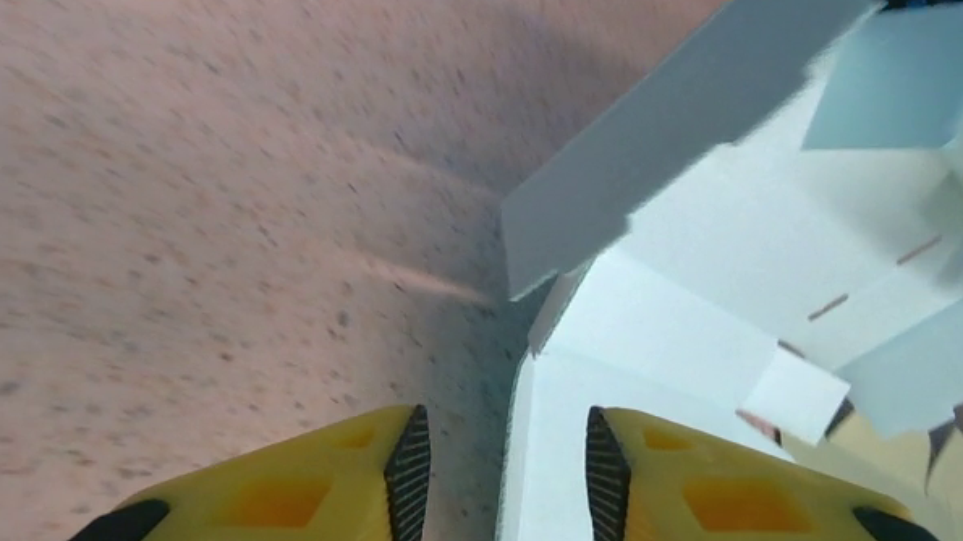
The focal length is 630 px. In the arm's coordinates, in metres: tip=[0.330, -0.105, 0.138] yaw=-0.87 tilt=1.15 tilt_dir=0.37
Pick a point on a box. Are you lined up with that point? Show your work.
Box: at (711, 258)
Going straight down, the gripper lands at: (250, 518)
Offset right in the picture: about 0.135 m
Offset up in the picture: about 0.095 m
Picture right, in the arm's axes = (cos(yaw), sin(yaw)) = (cos(-0.87), sin(-0.87)) = (0.645, -0.764)
Picture up, in the arm's axes = (-sin(yaw), cos(yaw)) = (0.764, 0.645)
Move = offset right * picture right + offset up * picture up = 0.135 * (0.645, -0.764) + 0.095 * (0.764, 0.645) = (0.160, -0.042) m
New position = tip + move = (0.330, -0.105) + (0.160, -0.042) = (0.490, -0.147) m
Length of the move = sqrt(0.160^2 + (-0.042)^2) = 0.165 m
Lined up (within 0.02 m)? 0.165 >= 0.02, so no
